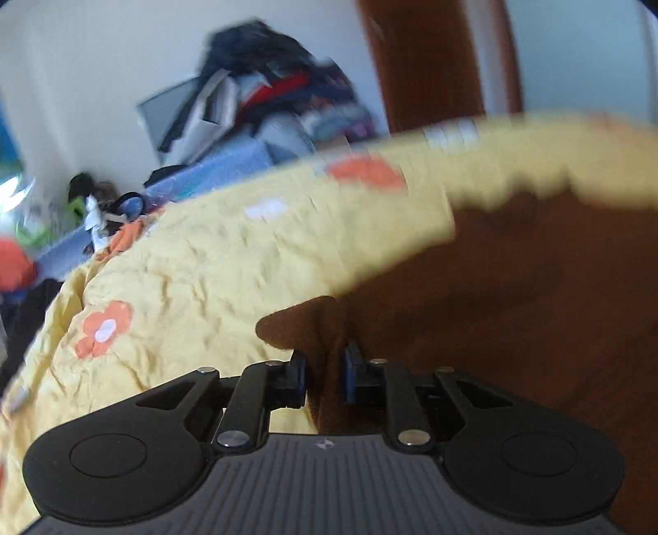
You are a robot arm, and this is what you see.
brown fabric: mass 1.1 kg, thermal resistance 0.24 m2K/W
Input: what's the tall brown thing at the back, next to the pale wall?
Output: It looks like a wooden door.
Input: Could you figure out which of the spot at [186, 344] and the spot at [326, 77] is farther away?
Output: the spot at [326, 77]
Input: I want to know how far the spot at [404, 40] is from the brown knit garment at [514, 313].
Output: 2.33 m
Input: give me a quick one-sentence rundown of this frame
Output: A black gripper is holding an edge of brown fabric over a bed with a pale yellow floral cover, with a messy pile of clothes in the blurry background.
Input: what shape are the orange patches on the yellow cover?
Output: They're shaped like flowers with rounded petals.
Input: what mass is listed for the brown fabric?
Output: 1.1 kg
Input: what depth is the spot at [288, 141] at
Output: 1.60 m
Input: Along the viewing direction, how far away is the brown knit garment at [514, 313]?
Output: 0.16 m
